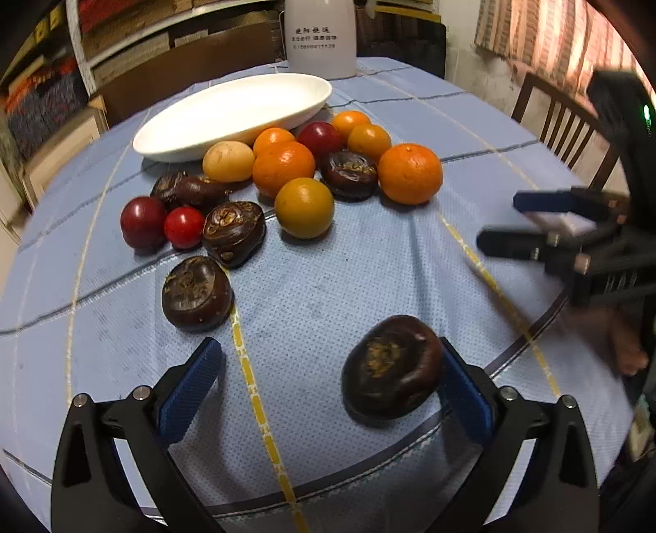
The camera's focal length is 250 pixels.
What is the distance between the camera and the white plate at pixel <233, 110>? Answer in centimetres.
Roughly 29.4 cm.
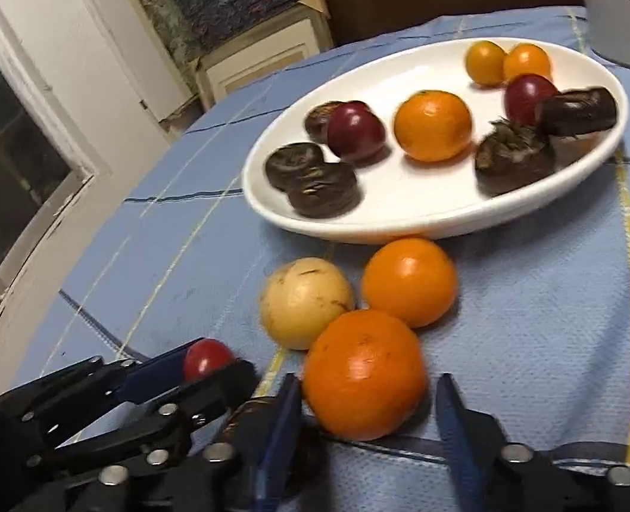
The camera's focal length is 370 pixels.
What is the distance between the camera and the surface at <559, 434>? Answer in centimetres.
Roughly 8.9 cm.
